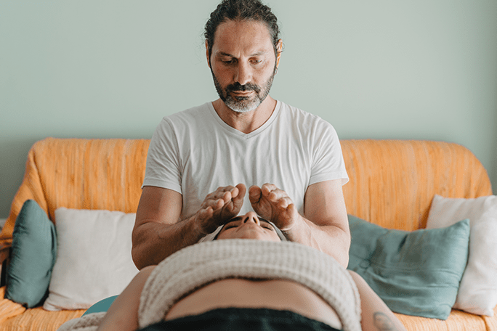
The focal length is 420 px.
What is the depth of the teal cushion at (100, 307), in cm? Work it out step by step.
Edges: (82, 316), (118, 295)
Real size ≈ 11.8 cm
Size in the image = √((118 - 82)² + (316 - 295)²) = 42 px
Depth = focal length × real size / size in the image = 420 × 11.8 / 42 = 118.0 cm
